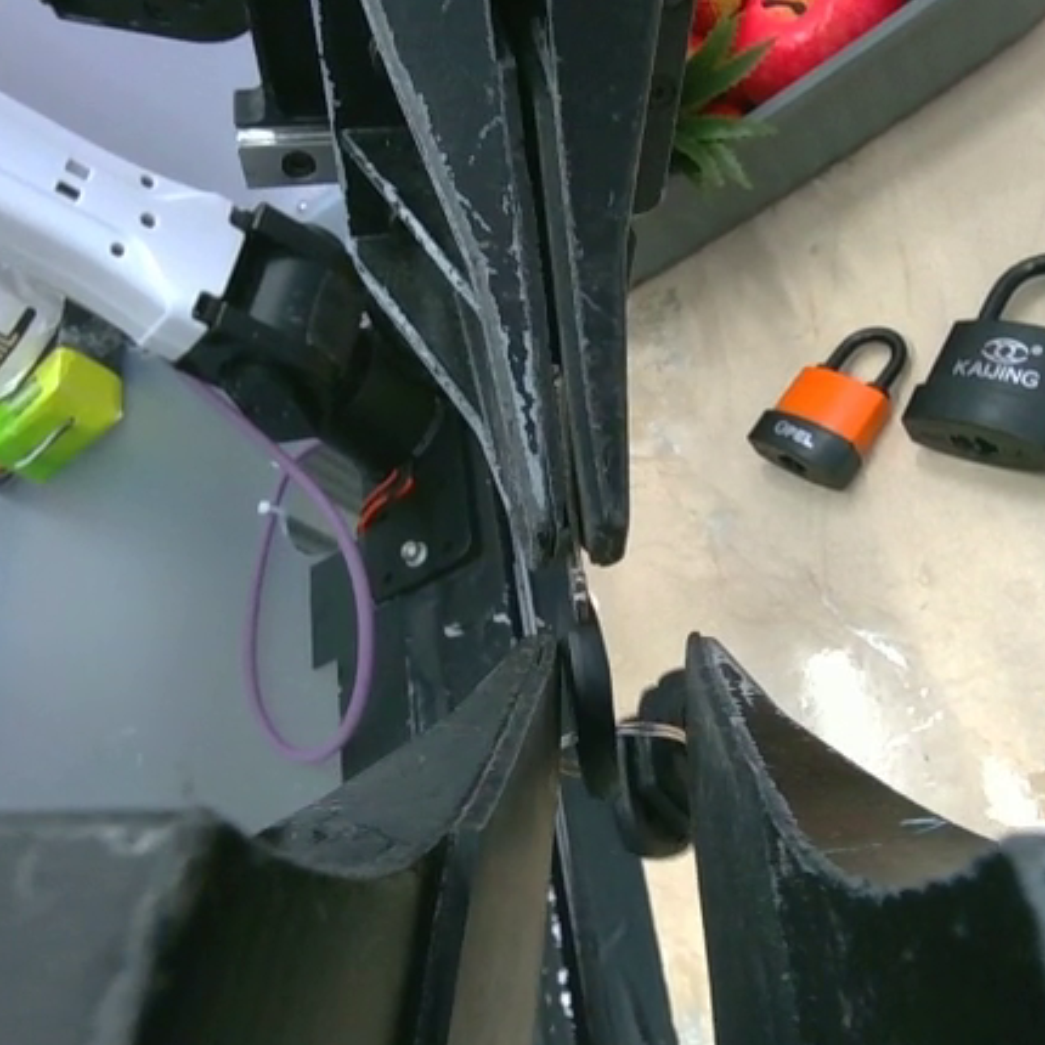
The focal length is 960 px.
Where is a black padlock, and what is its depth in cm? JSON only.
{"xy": [1002, 390], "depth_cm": 34.2}
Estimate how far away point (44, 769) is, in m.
0.610
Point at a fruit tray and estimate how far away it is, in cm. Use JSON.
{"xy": [985, 6], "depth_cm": 39.9}
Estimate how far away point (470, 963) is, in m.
0.068
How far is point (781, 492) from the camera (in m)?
0.408
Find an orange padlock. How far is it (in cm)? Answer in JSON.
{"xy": [829, 419], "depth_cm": 38.2}
